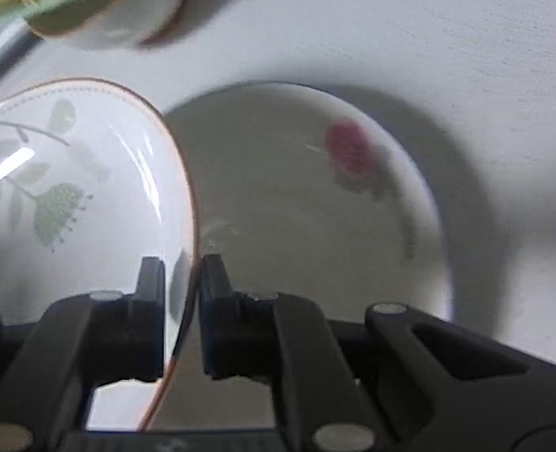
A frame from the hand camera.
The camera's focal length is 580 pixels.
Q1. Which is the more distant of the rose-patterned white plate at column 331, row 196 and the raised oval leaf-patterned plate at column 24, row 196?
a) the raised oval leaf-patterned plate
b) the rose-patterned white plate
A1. b)

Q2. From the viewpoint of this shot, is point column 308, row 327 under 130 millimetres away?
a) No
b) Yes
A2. b)

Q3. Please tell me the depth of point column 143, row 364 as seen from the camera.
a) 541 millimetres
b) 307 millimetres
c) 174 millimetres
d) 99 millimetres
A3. d)

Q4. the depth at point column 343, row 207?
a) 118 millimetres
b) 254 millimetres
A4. b)

